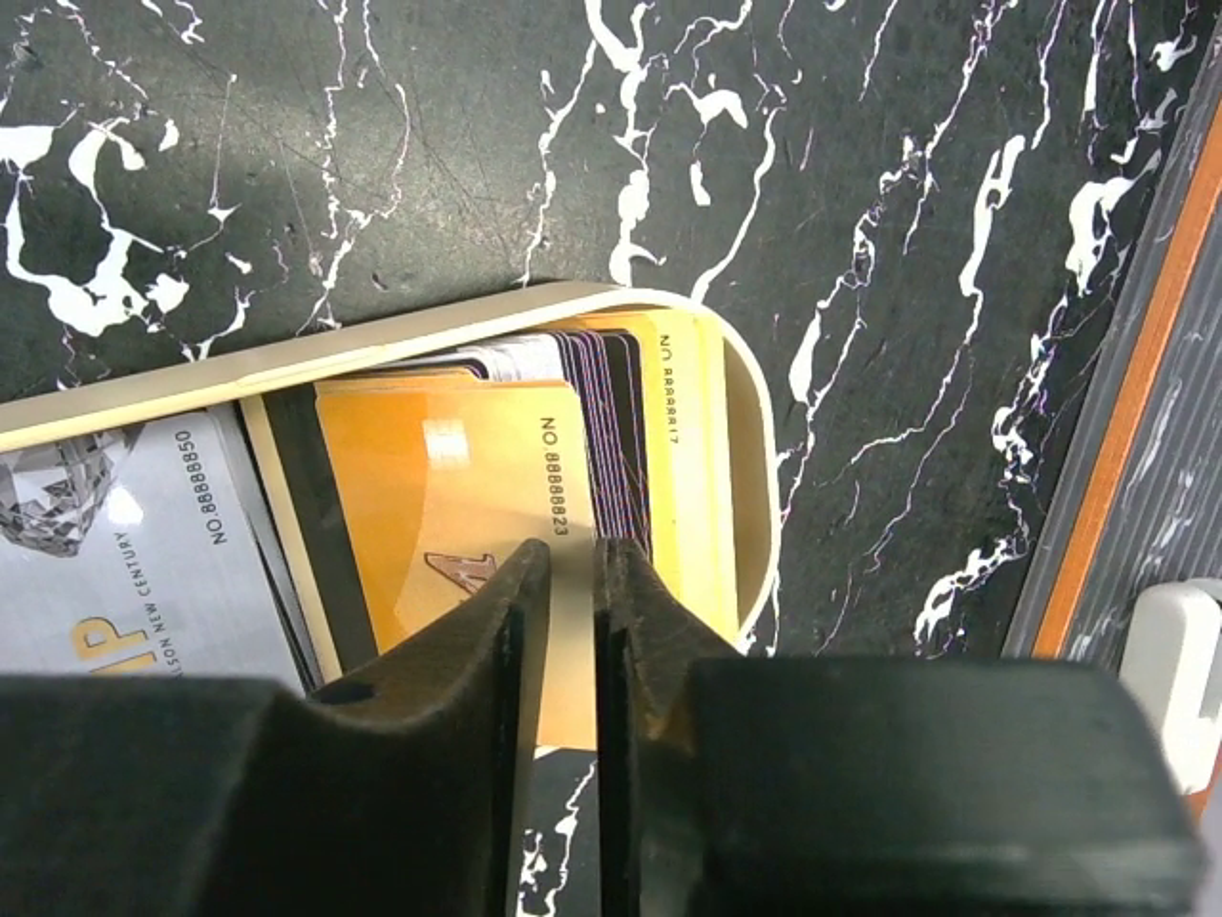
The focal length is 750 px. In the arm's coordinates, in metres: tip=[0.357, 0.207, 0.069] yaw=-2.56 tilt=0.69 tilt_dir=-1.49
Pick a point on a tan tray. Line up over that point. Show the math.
Tan tray: at (231, 377)
Going straight down, the gripper lands at: (571, 550)
Error right in the picture ~ -0.058 m
Error up in the picture ~ 0.036 m
Picture right, in the arm's axes = (cos(yaw), sin(yaw)) = (cos(-2.56), sin(-2.56)) = (-0.836, -0.549)
Picture up, in the arm's axes = (-sin(yaw), cos(yaw)) = (0.549, -0.836)
Move = error right * picture right + error up * picture up = -0.058 * (-0.836, -0.549) + 0.036 * (0.549, -0.836) = (0.068, 0.002) m
Target = tip + move = (0.357, 0.207) + (0.068, 0.002) = (0.425, 0.209) m
Distance to move = sqrt(0.068**2 + 0.002**2) = 0.068 m
Lined up to begin with (within 0.02 m)? 0.068 >= 0.02, so no
